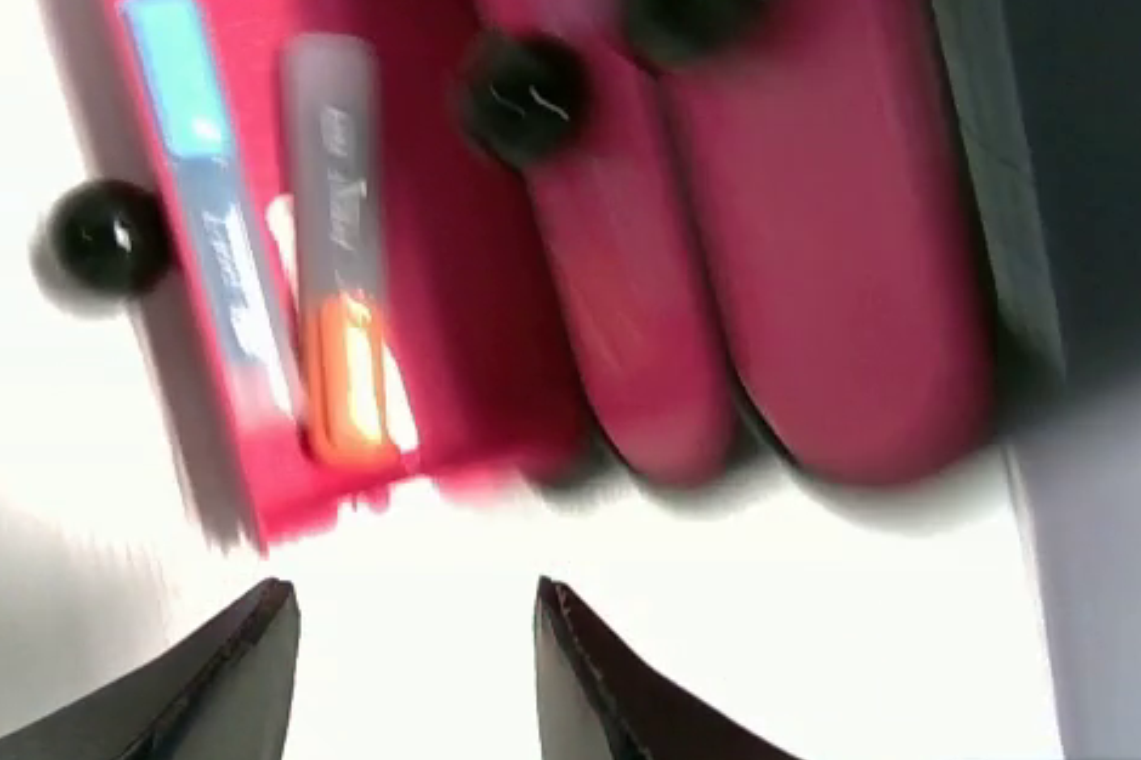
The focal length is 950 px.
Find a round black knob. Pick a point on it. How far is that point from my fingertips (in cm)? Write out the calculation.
Where the fingertips would meet: pixel (414, 603), depth ≈ 14.9 cm
Round black knob: pixel (520, 83), depth ≈ 19.8 cm
Forward = object depth - fingertip depth = 19.8 - 14.9 = 4.9 cm
Right of the fingertips ≈ 2.0 cm
Down from the fingertips ≈ -10.3 cm
Straight-line distance = √(forward² + right² + down²) = √(4.9² + 2.0² + (-10.3)²) = 11.6 cm
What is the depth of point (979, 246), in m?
0.140
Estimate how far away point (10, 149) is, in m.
0.249
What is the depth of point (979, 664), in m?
0.406
